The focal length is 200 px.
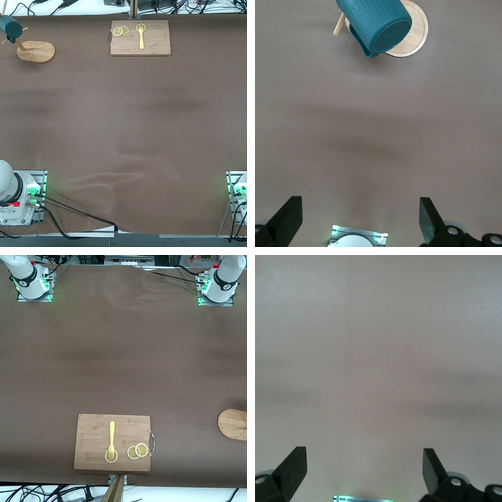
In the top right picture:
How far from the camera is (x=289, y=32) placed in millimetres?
517

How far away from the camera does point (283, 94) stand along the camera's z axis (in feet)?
1.83

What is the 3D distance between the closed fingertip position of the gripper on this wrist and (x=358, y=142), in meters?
0.44

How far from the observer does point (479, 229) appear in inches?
27.11

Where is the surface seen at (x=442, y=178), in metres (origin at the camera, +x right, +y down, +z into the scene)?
(0.204, 0.176, 0.635)

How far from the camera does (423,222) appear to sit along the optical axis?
139mm

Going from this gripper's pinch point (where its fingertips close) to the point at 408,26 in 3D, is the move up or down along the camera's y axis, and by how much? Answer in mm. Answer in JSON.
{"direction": "up", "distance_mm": 205}

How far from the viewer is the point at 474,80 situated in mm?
558

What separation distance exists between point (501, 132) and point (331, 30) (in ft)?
1.86

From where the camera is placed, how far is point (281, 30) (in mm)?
515

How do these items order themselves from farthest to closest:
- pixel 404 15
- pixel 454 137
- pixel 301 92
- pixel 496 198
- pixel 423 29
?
1. pixel 496 198
2. pixel 454 137
3. pixel 301 92
4. pixel 423 29
5. pixel 404 15

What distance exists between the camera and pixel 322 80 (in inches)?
21.63

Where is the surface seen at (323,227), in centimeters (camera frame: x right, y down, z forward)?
(-18.9, 35.9, 67.5)

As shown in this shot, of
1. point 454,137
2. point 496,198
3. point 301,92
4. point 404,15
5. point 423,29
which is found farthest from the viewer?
point 496,198

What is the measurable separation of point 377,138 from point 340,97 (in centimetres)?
16.3

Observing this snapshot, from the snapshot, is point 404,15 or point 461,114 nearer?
point 404,15

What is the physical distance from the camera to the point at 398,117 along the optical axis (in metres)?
0.58

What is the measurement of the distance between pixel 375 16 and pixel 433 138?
1.377 ft

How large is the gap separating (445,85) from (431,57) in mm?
86

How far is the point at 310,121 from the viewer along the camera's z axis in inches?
22.79

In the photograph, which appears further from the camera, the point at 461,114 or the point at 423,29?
the point at 461,114

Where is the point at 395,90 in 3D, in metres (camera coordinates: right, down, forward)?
(0.048, -0.093, 0.561)

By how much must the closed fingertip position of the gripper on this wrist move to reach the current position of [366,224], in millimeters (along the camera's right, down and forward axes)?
(-28, 282, 512)

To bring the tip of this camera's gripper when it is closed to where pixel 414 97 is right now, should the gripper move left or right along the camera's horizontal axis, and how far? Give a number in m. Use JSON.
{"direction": "right", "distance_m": 0.115}

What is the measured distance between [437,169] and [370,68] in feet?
1.21

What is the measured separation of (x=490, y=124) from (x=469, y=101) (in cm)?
9.8

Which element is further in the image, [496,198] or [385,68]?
[496,198]
